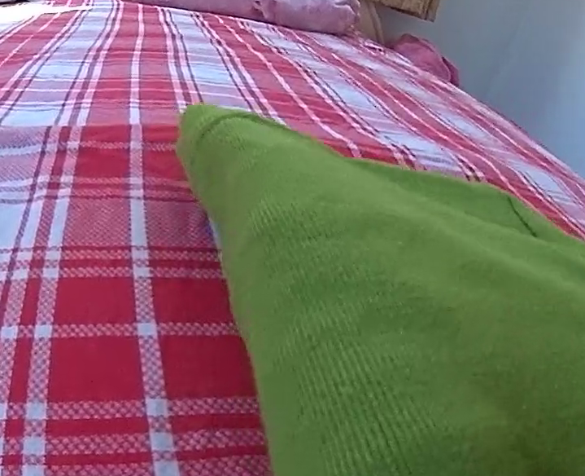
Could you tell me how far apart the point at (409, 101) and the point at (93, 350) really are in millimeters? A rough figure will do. 599
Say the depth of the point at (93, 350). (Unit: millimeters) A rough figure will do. 153
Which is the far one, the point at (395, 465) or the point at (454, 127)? point at (454, 127)
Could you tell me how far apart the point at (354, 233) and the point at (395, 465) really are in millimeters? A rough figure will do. 75
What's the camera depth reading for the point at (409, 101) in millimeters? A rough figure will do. 660
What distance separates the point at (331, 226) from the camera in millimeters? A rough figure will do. 150
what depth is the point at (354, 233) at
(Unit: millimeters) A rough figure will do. 148
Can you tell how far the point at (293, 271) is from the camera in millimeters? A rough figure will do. 139
